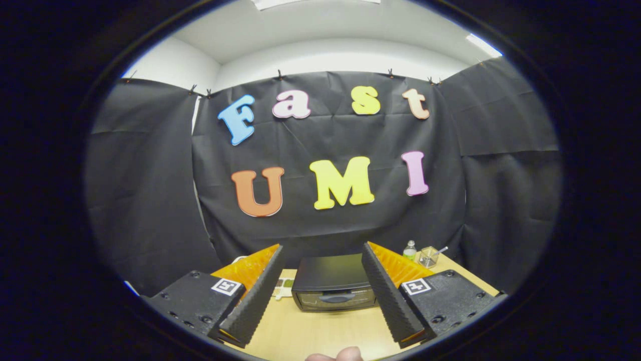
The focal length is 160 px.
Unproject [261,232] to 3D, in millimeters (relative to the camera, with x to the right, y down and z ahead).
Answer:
(-360, 323, 824)

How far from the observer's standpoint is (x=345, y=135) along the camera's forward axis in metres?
0.892

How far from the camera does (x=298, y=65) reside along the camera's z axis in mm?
889

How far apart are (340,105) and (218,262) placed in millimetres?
1407

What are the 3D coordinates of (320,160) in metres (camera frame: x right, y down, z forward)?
(-0.027, -0.144, 0.882)

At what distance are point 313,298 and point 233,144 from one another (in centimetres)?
95.3

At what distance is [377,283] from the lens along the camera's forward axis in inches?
3.54

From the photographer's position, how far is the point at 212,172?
0.783 meters

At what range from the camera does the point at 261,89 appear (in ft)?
2.730

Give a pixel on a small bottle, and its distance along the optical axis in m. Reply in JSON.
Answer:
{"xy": [409, 249], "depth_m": 0.585}

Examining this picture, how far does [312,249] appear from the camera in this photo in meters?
0.848

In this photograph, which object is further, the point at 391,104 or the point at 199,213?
the point at 391,104

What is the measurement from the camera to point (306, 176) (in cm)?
87.5

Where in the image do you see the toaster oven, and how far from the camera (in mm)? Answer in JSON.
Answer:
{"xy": [332, 283], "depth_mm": 421}

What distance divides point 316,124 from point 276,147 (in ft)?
0.887

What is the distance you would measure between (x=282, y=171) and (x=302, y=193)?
0.172 meters

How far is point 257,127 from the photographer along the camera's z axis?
83.9 cm
